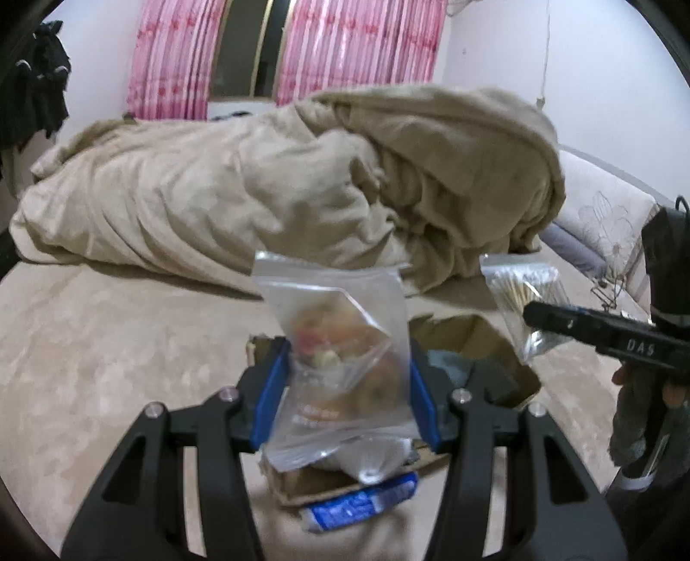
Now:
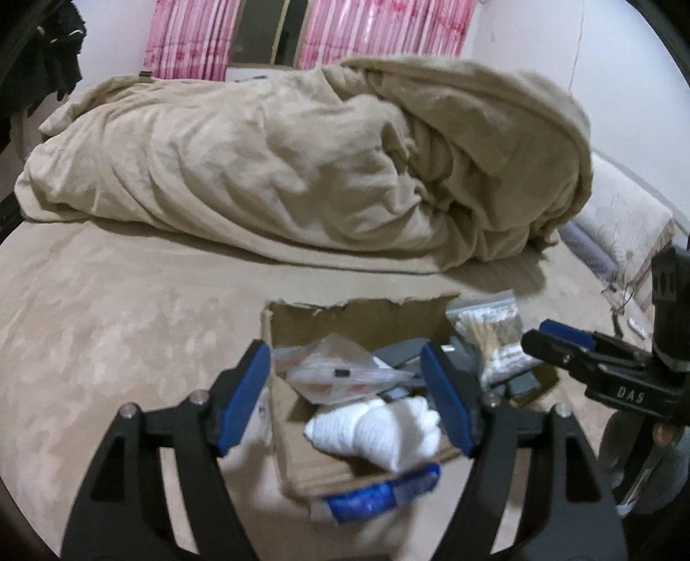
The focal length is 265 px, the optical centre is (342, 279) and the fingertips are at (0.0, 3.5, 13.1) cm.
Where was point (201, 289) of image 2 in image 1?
[193, 327]
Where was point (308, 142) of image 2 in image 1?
[281, 184]
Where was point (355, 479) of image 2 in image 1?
[335, 488]
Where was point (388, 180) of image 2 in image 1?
[360, 212]
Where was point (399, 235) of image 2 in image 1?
[376, 263]
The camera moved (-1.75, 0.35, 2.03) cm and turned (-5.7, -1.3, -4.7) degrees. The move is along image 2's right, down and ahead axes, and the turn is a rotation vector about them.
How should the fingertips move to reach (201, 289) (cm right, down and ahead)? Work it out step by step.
In image 1: (193, 327)
Lens distortion: too large to triangulate
Depth by eye ≈ 25.2 cm
Right of the camera ≈ -14.9 cm
Down from the camera ≈ 1.1 cm
Offset = (right, down, depth) - fingertips = (-14.9, 1.1, 25.2) - (0.0, 3.5, 13.1) = (-14.9, -2.4, 12.1) cm
Is that point where the fingertips would close? no
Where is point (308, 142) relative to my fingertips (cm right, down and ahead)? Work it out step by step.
In image 1: (281, 184)
Lens distortion: large, but it mostly cancels out here
Corrected for the turn = (281, 184) rotated by (5.7, 1.3, 4.7) degrees = (294, 149)
Disparity in x = 294 - 308 = -14 px
Pixels from centre = 294 - 342 = -48 px
Depth = (focal length × move right - pixels from centre × move ahead) / disparity = (265 × (-1.75) - (-48) × 2.03) / (-14) = (-463.75 - (-97.44)) / (-14) = -366.31 / (-14) = 26.2 cm
Right of the camera ≈ -3.8 cm
Down from the camera ≈ -15.0 cm
Offset = (right, down, depth) - fingertips = (-3.8, -15.0, 26.2) - (0.0, 3.5, 13.1) = (-3.8, -18.5, 13.1) cm
Is that point where the fingertips would close? no
